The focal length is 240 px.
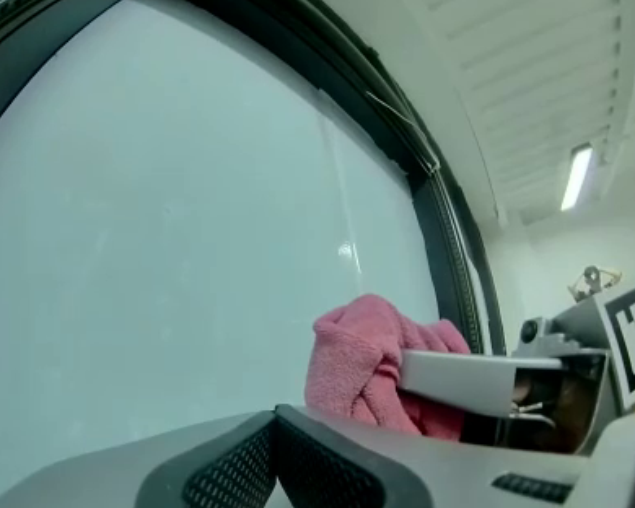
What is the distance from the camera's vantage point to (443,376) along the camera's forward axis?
0.408ft

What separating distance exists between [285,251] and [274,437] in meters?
0.185

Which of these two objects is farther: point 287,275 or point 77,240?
point 287,275

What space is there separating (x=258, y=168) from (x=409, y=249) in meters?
0.428

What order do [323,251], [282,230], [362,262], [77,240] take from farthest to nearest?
1. [362,262]
2. [323,251]
3. [282,230]
4. [77,240]

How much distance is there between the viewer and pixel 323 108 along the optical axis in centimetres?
47.7

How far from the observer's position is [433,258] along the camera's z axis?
66.9cm

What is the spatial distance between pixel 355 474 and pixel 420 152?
783 mm

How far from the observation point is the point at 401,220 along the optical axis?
599 millimetres

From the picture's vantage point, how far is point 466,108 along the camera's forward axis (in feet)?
5.504

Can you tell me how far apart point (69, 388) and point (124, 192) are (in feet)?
0.441

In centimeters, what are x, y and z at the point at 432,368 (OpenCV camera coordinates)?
(6.9, 6.4, 12.9)

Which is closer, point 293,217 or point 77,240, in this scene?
point 77,240

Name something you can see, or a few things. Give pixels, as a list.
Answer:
- ceiling lamp [577, 176]

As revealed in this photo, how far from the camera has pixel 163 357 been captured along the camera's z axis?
0.127 meters

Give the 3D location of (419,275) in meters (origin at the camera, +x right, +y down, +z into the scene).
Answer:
(0.243, 0.048, 0.578)

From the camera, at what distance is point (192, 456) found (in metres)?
0.052

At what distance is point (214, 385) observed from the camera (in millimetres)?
146
